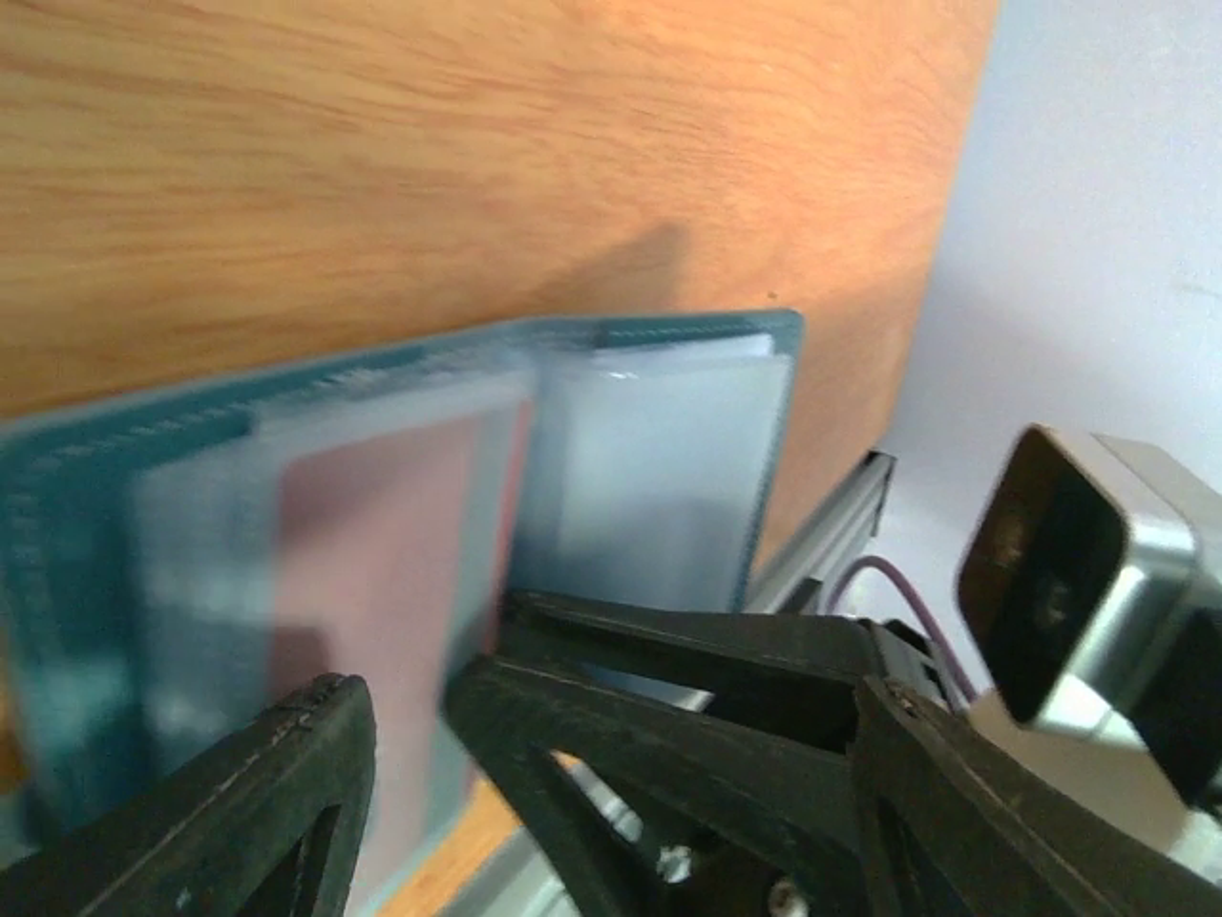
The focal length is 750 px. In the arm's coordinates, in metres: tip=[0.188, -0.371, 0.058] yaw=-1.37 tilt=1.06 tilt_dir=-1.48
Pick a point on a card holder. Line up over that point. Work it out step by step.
Card holder: pixel (159, 621)
Going straight down, the gripper lands at: (401, 616)
Error right in the picture ≈ -0.028 m
Error up in the picture ≈ 0.019 m
Picture right, in the arm's axes = (cos(yaw), sin(yaw)) = (cos(-1.37), sin(-1.37)) = (0.199, -0.980)
Picture up, in the arm's axes = (-sin(yaw), cos(yaw)) = (0.980, 0.199)
Move = error right * picture right + error up * picture up = -0.028 * (0.199, -0.980) + 0.019 * (0.980, 0.199) = (0.013, 0.031) m
Goal = tip + move = (0.188, -0.371) + (0.013, 0.031) = (0.201, -0.340) m
Length of the move = sqrt(0.013^2 + 0.031^2) = 0.034 m
Lined up already (within 0.02 m)? 0.034 >= 0.02, so no
